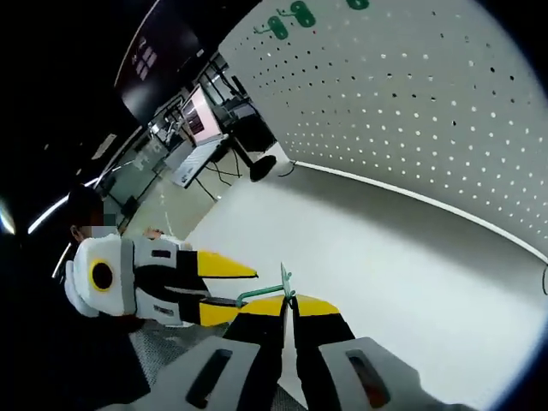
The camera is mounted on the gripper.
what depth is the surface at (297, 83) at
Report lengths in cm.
Around 24.4 centimeters.
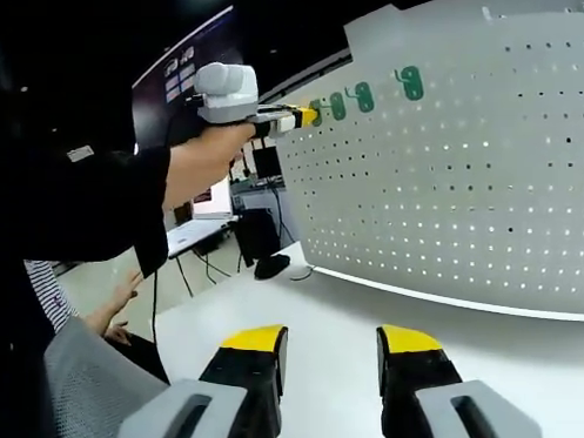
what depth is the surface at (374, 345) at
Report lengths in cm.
Around 28.6 centimeters.
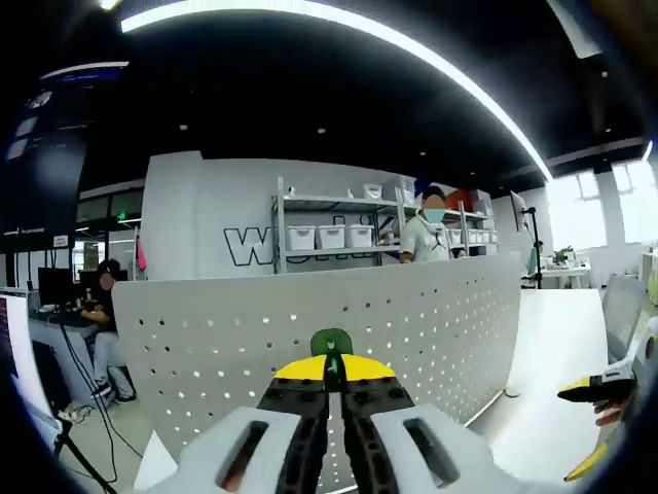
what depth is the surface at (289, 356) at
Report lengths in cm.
Around 18.7 centimeters.
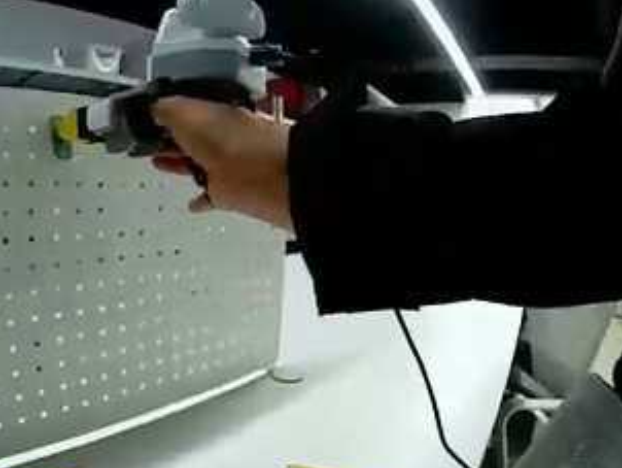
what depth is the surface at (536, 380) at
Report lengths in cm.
Around 116.6 centimeters.
